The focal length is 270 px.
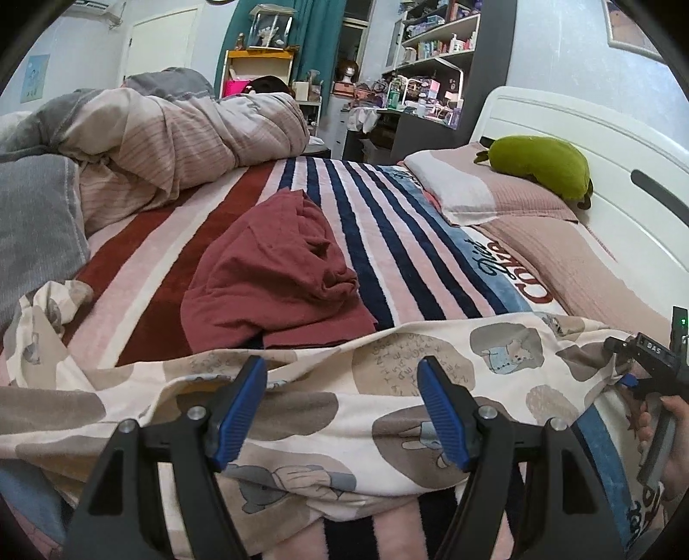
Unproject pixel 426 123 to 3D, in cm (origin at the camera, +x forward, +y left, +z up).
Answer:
(107.3, -41.7, 82.1)

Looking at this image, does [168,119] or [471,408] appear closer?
[471,408]

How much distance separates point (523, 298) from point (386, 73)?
2.676 m

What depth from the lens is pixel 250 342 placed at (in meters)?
0.227

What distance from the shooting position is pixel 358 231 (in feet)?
1.534

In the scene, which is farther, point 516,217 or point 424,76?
point 424,76

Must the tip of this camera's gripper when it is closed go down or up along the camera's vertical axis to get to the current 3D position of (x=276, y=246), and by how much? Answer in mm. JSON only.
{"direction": "up", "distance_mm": 80}

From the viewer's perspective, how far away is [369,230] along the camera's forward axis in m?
0.480

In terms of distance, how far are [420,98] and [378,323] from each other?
6.652 feet

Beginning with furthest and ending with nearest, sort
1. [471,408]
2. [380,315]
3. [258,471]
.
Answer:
[380,315] → [258,471] → [471,408]

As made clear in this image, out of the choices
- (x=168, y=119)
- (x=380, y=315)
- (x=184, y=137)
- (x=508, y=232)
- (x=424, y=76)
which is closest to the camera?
(x=380, y=315)

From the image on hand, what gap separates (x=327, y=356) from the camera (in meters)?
0.204

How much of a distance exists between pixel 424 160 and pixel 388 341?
3.021 feet

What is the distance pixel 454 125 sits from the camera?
1138 millimetres

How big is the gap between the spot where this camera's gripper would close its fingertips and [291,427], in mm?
77

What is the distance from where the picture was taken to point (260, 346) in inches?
8.88

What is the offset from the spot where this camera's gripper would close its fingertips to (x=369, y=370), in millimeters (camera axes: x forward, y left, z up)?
(83, -23, -33)

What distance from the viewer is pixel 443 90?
56.46 inches

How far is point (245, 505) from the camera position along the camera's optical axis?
11.4cm

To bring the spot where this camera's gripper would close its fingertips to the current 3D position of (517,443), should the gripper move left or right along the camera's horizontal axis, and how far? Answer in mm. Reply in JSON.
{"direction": "right", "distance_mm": 56}

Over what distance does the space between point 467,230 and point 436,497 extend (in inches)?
23.26

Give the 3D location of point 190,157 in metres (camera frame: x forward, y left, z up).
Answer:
(0.414, 0.300, 0.264)

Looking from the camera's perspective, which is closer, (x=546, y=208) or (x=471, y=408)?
(x=471, y=408)

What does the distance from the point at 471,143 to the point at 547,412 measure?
128.8 cm

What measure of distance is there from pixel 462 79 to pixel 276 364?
175.0cm

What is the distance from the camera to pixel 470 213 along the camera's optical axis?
0.599 metres

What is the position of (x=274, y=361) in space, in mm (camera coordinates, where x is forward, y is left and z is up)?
(199, 53, -57)
